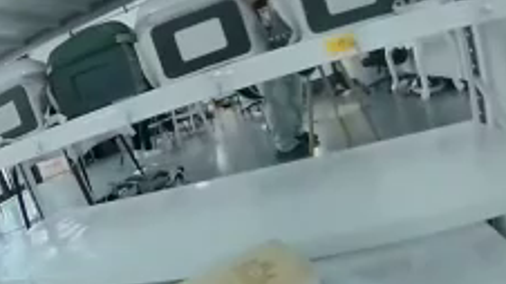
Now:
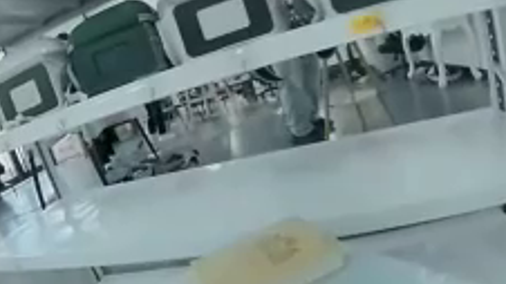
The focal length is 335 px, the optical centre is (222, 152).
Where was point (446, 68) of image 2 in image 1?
[429, 80]
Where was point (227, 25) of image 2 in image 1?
[204, 46]
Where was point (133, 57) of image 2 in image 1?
[111, 78]
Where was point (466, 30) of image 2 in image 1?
[448, 41]
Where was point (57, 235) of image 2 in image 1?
[41, 256]
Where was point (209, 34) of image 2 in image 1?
[187, 55]
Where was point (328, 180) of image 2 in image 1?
[308, 199]
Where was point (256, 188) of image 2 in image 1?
[237, 209]
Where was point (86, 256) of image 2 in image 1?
[71, 278]
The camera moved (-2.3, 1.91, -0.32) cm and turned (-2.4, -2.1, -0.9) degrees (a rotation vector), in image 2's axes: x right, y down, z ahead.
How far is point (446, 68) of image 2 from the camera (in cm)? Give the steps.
In image 1: (429, 80)
Lens distortion: too large to triangulate
Estimated depth ≈ 312.2 cm
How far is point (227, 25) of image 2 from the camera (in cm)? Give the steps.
In image 1: (204, 46)
Lens distortion: small
Corrected for the turn = (204, 46) rotated by (2.4, 2.1, 0.9) degrees = (218, 30)
Shift in x = 218 − 227 = -9 px, too small to triangulate
Estimated depth ≈ 82.5 cm
